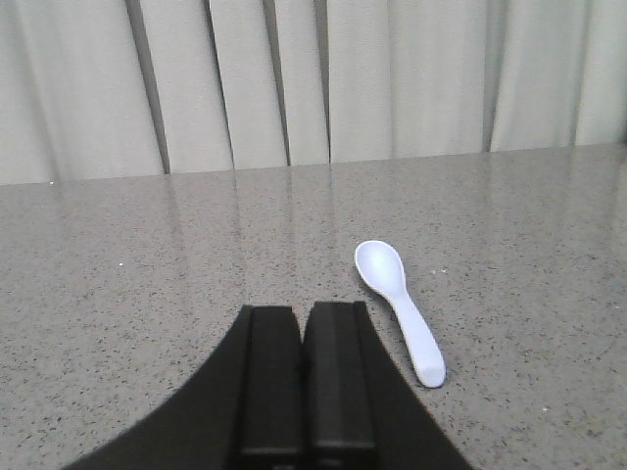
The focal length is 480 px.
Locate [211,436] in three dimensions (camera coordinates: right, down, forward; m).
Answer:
(-0.012, 0.030, 0.066)

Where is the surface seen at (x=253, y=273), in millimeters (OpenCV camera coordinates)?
(-42, 49, 418)

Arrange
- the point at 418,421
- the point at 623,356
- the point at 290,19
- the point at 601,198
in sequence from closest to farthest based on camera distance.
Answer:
the point at 418,421
the point at 623,356
the point at 601,198
the point at 290,19

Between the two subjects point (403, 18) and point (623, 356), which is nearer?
point (623, 356)

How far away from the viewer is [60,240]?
1.688 ft

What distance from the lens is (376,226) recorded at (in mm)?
495

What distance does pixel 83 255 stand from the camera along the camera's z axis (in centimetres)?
47.5

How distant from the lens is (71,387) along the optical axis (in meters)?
0.300

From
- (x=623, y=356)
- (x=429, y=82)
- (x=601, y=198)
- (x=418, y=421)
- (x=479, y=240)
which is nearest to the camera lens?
(x=418, y=421)

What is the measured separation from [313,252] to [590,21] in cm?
53.4

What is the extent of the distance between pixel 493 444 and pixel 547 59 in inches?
23.42

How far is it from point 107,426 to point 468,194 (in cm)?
44.3

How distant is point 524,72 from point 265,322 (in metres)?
0.690

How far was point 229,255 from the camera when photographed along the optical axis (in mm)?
454

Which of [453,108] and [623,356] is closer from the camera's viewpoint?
[623,356]

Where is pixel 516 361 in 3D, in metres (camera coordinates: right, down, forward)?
(0.130, 0.088, 0.296)

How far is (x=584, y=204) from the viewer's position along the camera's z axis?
510 mm

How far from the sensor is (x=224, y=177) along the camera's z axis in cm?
68.1

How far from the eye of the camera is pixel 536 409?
0.260 m

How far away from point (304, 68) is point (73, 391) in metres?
0.499

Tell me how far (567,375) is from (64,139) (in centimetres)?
69.1

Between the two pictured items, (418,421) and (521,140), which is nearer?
(418,421)

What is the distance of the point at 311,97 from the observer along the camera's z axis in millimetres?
678
